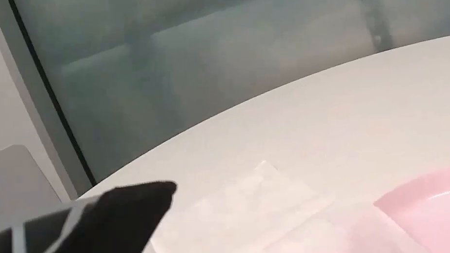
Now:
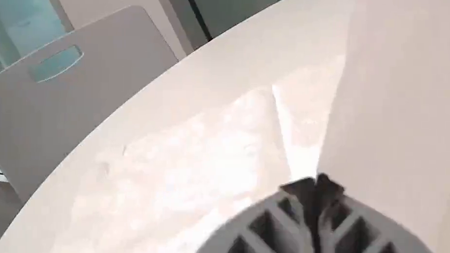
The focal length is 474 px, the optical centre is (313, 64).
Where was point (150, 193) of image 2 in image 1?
out of view
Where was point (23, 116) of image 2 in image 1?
out of view
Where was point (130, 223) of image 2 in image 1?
out of view
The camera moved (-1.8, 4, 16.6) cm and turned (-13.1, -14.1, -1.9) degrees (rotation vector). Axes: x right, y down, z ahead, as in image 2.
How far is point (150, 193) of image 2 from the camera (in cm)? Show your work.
Match in image 1: out of view, so can't triangulate
Estimated depth ~ 31.4 cm
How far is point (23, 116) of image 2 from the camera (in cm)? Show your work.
Match in image 1: out of view, so can't triangulate
Estimated depth ~ 86.4 cm
